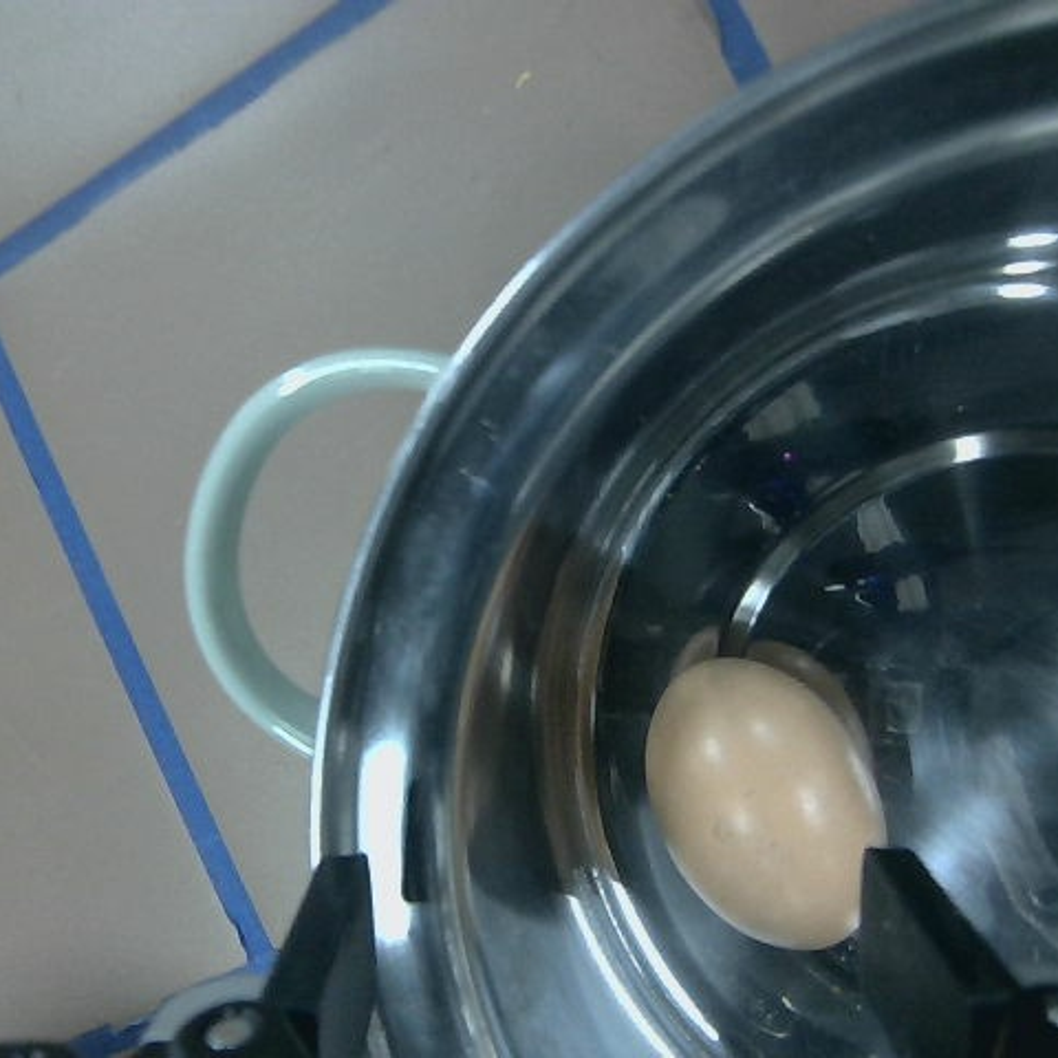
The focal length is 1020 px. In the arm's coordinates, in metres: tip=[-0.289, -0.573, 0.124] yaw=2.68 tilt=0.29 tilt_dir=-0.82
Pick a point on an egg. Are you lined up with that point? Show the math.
Egg: pixel (763, 803)
Where the gripper would land: (662, 805)
Offset right in the picture ≈ 0.021 m
Offset up in the picture ≈ 0.001 m
Picture right, in the arm's axes = (cos(yaw), sin(yaw)) = (cos(2.68), sin(2.68)) = (-0.895, 0.445)
Picture up, in the arm's axes = (-sin(yaw), cos(yaw)) = (-0.445, -0.895)
Move = offset right · picture right + offset up · picture up = 0.021 · (-0.895, 0.445) + 0.001 · (-0.445, -0.895) = (-0.019, 0.008) m
Target = tip + move = (-0.289, -0.573) + (-0.019, 0.008) = (-0.308, -0.565) m
Length of the move = √((-0.019)² + 0.008²) = 0.021 m
Lined up (within 0.02 m)? 0.021 ≥ 0.02, so no
